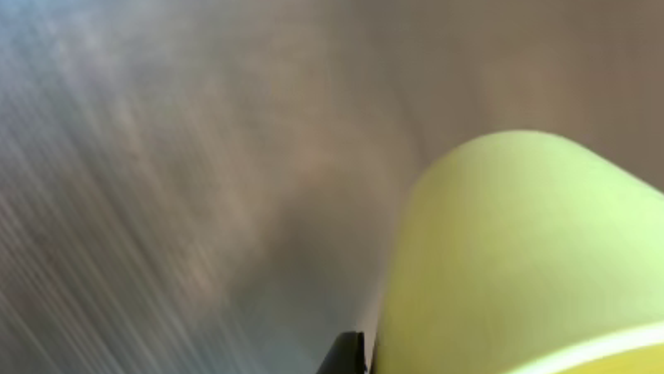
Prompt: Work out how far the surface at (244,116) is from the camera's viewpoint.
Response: 230 mm

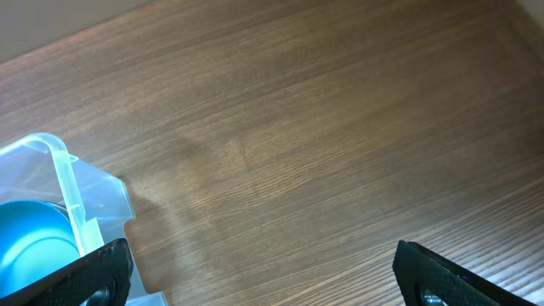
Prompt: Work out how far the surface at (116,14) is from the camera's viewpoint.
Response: 463 mm

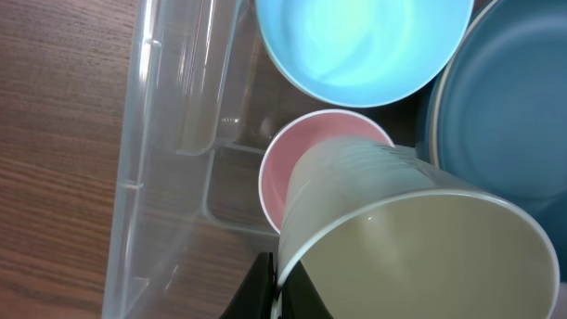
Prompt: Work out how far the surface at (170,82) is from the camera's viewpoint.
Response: 231 mm

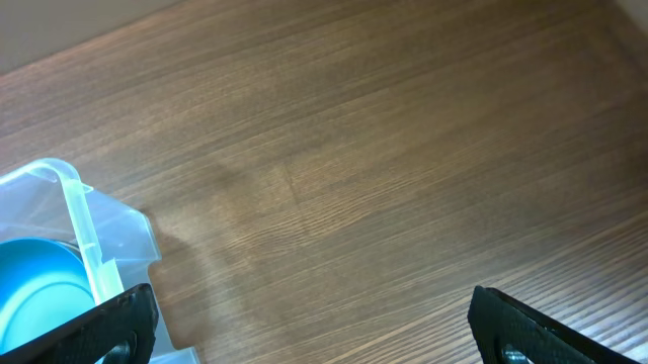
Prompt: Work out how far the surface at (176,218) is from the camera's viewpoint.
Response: 387 mm

